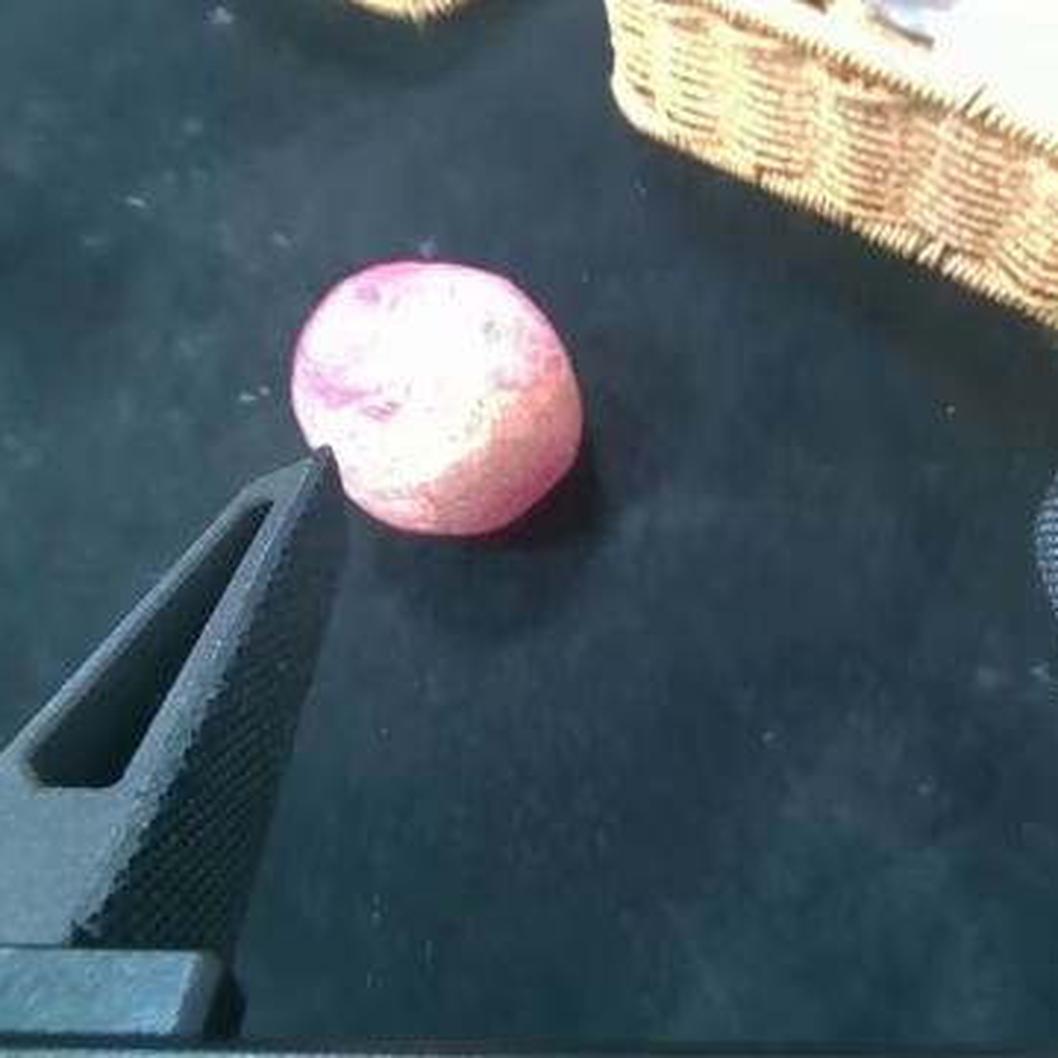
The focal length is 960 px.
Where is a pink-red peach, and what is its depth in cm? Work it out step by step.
Location: (433, 398)
Edges: (332, 290), (539, 498)
Size in pixels = √((539 - 332)² + (498 - 290)²) = 293 px
Physical size ≈ 7.2 cm
Distance = focal length × physical size / size in pixels = 960 × 7.2 / 293 = 23.6 cm
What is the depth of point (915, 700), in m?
0.237
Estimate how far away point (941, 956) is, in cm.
21.5
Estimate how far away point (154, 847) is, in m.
0.077
